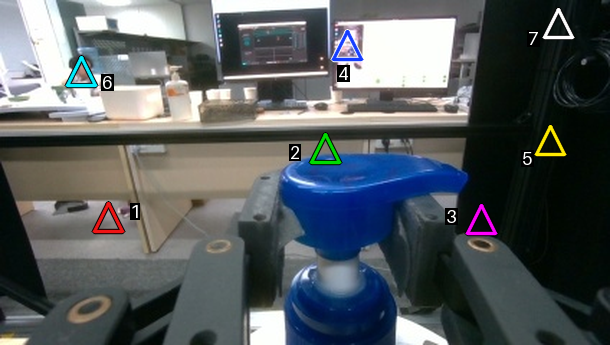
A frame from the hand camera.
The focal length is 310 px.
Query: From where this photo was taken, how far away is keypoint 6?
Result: 12 feet from the camera.
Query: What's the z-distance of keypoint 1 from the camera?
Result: Its depth is about 7 feet.
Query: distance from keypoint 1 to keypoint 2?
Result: Roughly 5 feet.
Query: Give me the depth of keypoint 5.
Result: That's 3 feet.
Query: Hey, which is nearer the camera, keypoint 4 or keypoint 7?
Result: Keypoint 7 is in front.
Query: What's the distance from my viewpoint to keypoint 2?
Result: About 5 feet.
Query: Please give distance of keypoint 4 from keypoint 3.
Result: It's about 3 feet.
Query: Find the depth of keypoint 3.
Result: It's 4 feet away.
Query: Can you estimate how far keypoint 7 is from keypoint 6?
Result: They're about 14 feet apart.
